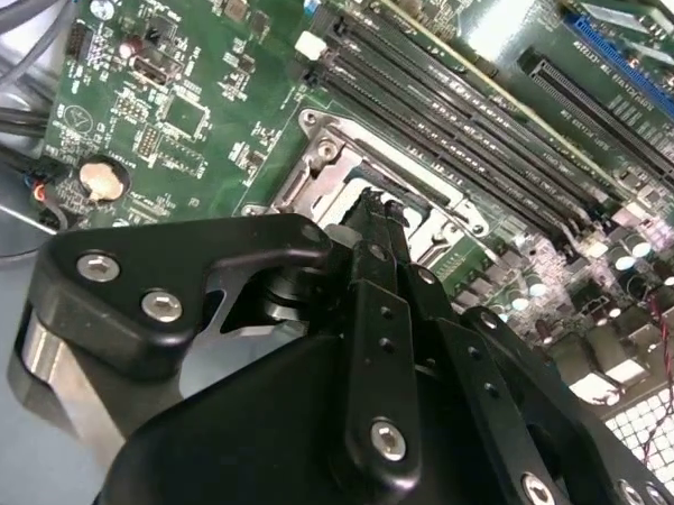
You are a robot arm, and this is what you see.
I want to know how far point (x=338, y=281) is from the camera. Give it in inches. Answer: 4.5 inches
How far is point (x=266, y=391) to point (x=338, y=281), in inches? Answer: 1.9 inches
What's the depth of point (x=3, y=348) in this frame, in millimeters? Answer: 176 millimeters
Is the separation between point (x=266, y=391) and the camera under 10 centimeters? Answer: yep
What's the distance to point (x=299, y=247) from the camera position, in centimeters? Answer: 10.4 centimeters
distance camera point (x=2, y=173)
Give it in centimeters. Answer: 22.5 centimeters
